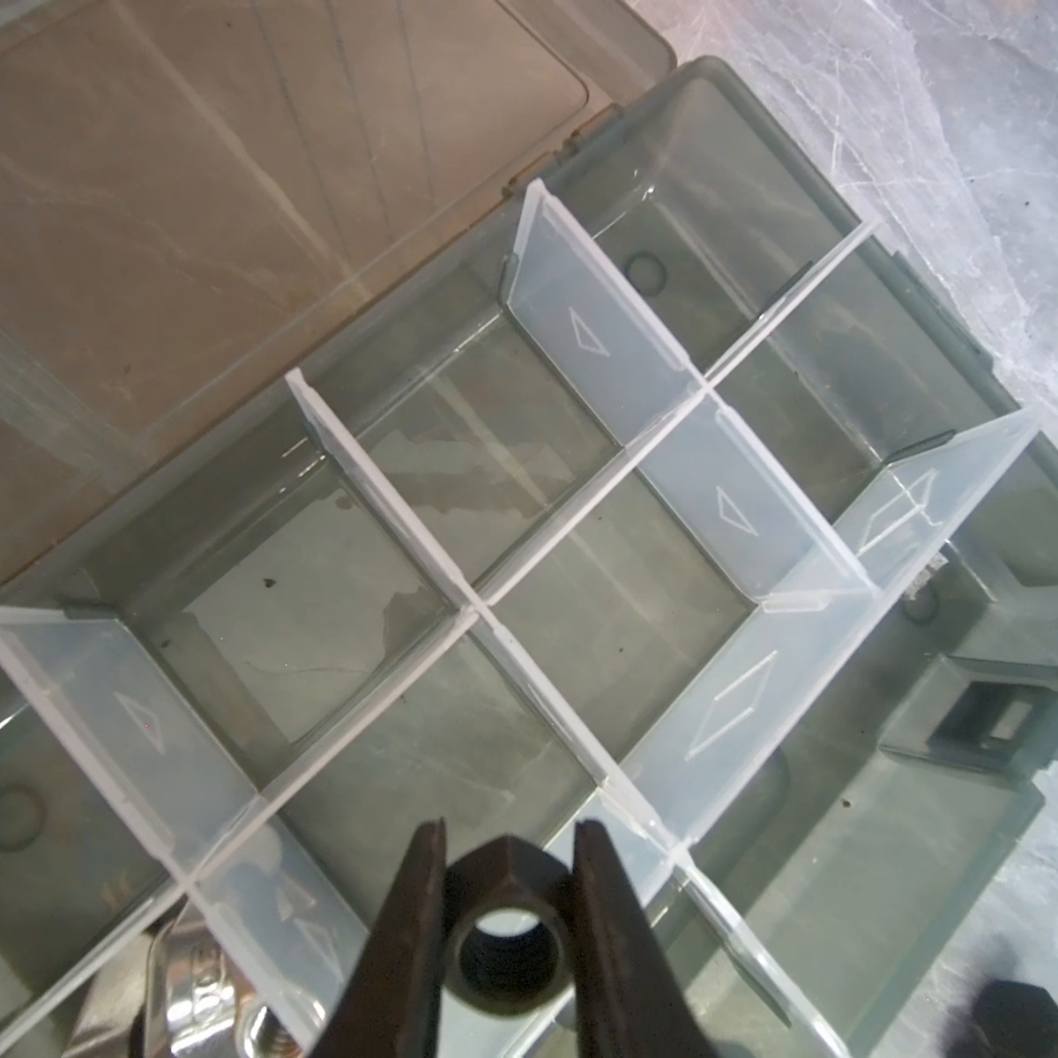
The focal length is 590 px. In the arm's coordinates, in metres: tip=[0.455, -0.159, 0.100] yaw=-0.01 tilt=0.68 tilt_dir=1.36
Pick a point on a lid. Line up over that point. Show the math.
Lid: pixel (52, 274)
Spot straight below the gripper: (505, 861)
Gap right in the image ≈ -0.123 m
Gap up in the image ≈ 0.135 m
Image right, in the arm's axes = (cos(yaw), sin(yaw)) = (cos(-0.01), sin(-0.01)) = (1.000, -0.010)
Image up, in the arm's axes = (-sin(yaw), cos(yaw)) = (0.010, 1.000)
Move = gap right * image right + gap up * image up = -0.123 * (1.000, -0.010) + 0.135 * (0.010, 1.000) = (-0.122, 0.136) m
Goal = tip + move = (0.455, -0.159) + (-0.122, 0.136) = (0.333, -0.023) m
Length of the move = sqrt((-0.122)^2 + 0.136^2) = 0.183 m
Already lined up (within 0.02 m)? 0.183 >= 0.02, so no
